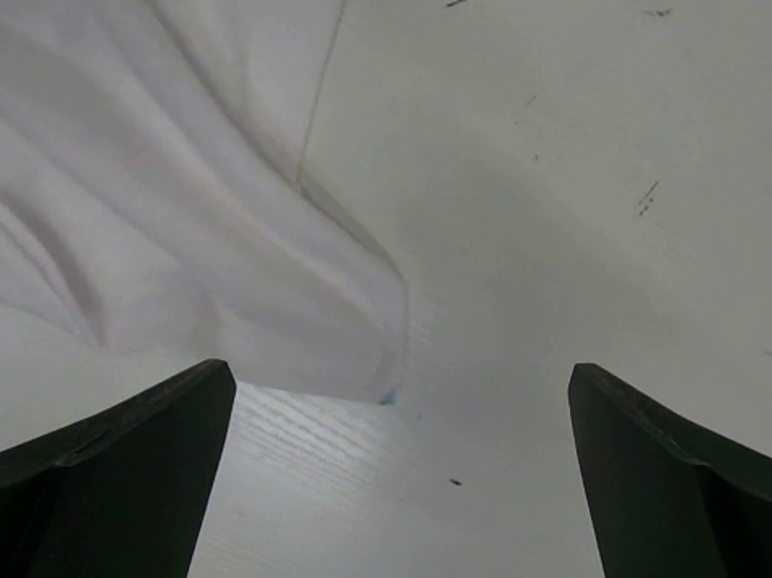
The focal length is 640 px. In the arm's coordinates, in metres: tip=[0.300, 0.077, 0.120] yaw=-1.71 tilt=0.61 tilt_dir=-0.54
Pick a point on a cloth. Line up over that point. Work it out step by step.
Cloth: pixel (109, 71)
Going straight down, the gripper lands at: (339, 260)
Error right in the picture ≈ -0.073 m
Error up in the picture ≈ 0.069 m
Picture right, in the arm's axes = (cos(yaw), sin(yaw)) = (cos(-1.71), sin(-1.71)) = (-0.139, -0.990)
Picture up, in the arm's axes = (-sin(yaw), cos(yaw)) = (0.990, -0.139)
Move = error right × picture right + error up × picture up = -0.073 × (-0.139, -0.990) + 0.069 × (0.990, -0.139) = (0.078, 0.063) m
Goal = tip + move = (0.300, 0.077) + (0.078, 0.063) = (0.378, 0.140) m
Distance to move = √(0.078² + 0.063²) = 0.100 m
Lined up already (within 0.02 m)? 0.100 ≥ 0.02, so no
